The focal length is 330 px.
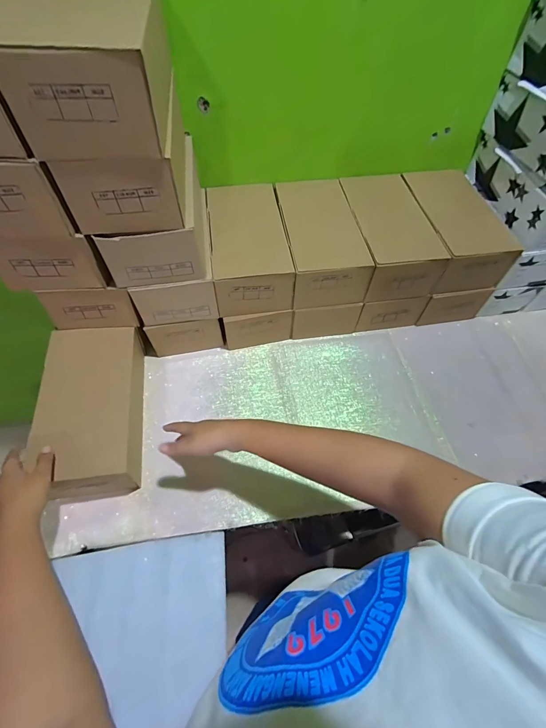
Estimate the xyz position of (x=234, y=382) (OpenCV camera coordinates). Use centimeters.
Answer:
(-7.9, 3.7, 67.7)

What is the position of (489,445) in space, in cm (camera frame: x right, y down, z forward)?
(40.9, 15.4, 62.9)

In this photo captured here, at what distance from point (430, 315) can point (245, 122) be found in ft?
1.758

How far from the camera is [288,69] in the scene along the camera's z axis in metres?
0.568

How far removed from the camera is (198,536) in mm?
529

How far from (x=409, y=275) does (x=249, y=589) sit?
112.3 centimetres

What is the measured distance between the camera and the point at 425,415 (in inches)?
25.69

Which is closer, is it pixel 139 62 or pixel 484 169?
pixel 139 62

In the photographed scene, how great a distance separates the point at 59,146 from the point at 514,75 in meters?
0.740

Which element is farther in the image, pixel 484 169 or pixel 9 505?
pixel 484 169

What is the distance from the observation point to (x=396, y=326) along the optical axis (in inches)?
29.48

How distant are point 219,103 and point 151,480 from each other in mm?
669

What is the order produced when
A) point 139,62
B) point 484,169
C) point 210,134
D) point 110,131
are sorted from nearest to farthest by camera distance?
point 139,62 → point 110,131 → point 210,134 → point 484,169

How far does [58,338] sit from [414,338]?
70.7 centimetres

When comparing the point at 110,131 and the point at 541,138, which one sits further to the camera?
the point at 541,138

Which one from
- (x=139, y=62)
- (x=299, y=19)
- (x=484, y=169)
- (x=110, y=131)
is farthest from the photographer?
(x=484, y=169)

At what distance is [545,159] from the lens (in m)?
0.550

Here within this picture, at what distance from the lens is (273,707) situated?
193 mm

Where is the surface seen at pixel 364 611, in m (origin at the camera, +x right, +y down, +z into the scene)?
(0.062, 0.167, 0.225)

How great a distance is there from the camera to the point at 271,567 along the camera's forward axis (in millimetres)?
1162

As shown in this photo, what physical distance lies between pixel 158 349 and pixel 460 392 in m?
0.624

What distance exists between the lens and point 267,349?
71.8 cm

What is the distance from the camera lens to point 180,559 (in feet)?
1.679
